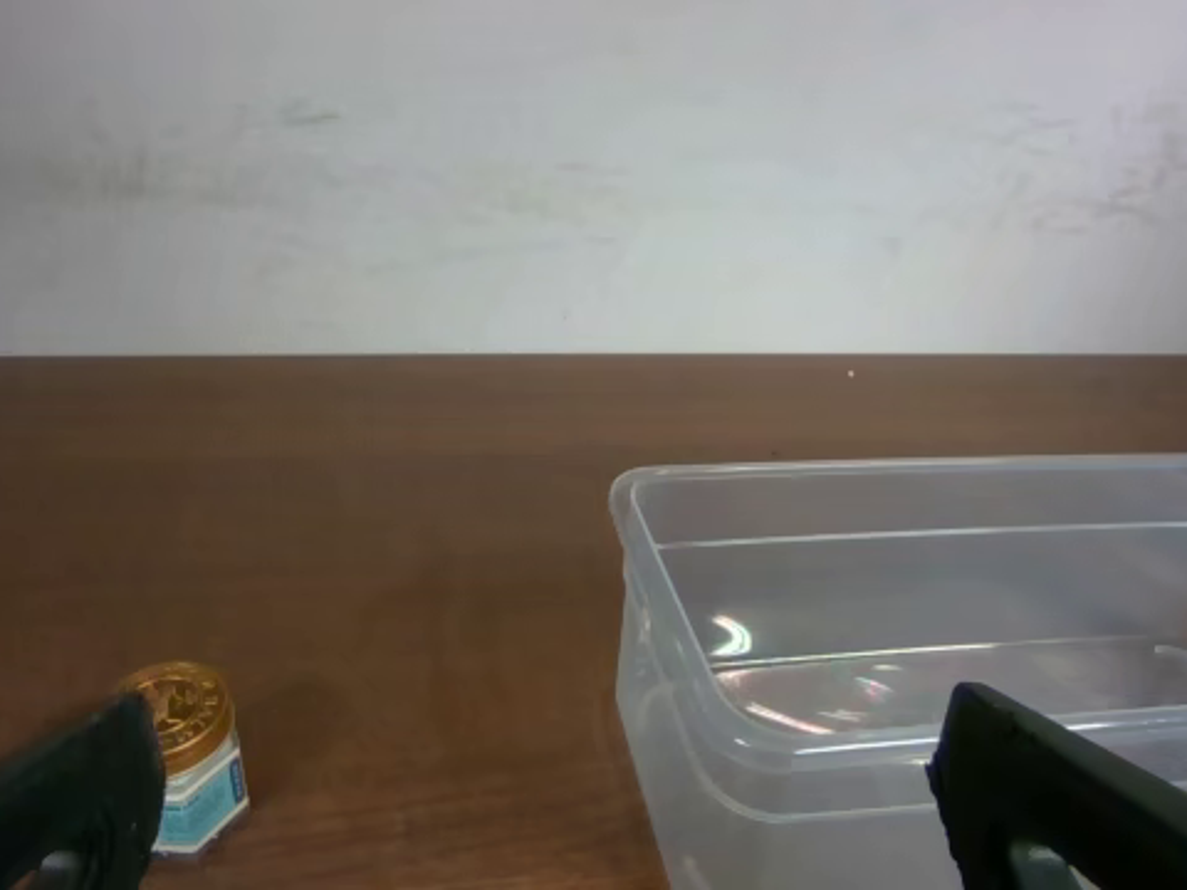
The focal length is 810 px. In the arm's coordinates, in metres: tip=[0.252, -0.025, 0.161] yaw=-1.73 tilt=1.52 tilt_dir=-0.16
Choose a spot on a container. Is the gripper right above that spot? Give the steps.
Container: at (846, 584)
Where the gripper would land: below the picture
Offset right in the picture ≈ 0.131 m
Offset up in the picture ≈ 0.196 m
Picture right, in the arm's axes = (cos(yaw), sin(yaw)) = (cos(-1.73), sin(-1.73)) = (-0.159, -0.987)
Picture up, in the arm's axes = (-sin(yaw), cos(yaw)) = (0.987, -0.159)
Move = offset right × picture right + offset up × picture up = 0.131 × (-0.159, -0.987) + 0.196 × (0.987, -0.159) = (0.173, -0.160) m
Target = tip + move = (0.252, -0.025) + (0.173, -0.160) = (0.425, -0.185) m
Distance to move = √(0.173² + (-0.160)²) = 0.236 m
Lined up (within 0.02 m)? 0.236 ≥ 0.02, so no
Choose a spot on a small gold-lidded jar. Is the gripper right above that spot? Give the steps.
Small gold-lidded jar: at (184, 688)
Where the gripper would land: below the picture
Offset right in the picture ≈ -0.106 m
Offset up in the picture ≈ 0.114 m
Picture right, in the arm's axes = (cos(yaw), sin(yaw)) = (cos(-1.73), sin(-1.73)) = (-0.159, -0.987)
Picture up, in the arm's axes = (-sin(yaw), cos(yaw)) = (0.987, -0.159)
Move = offset right × picture right + offset up × picture up = -0.106 × (-0.159, -0.987) + 0.114 × (0.987, -0.159) = (0.129, 0.086) m
Target = tip + move = (0.252, -0.025) + (0.129, 0.086) = (0.381, 0.061) m
Distance to move = √(0.129² + 0.086²) = 0.155 m
Lined up (within 0.02 m)? 0.155 ≥ 0.02, so no
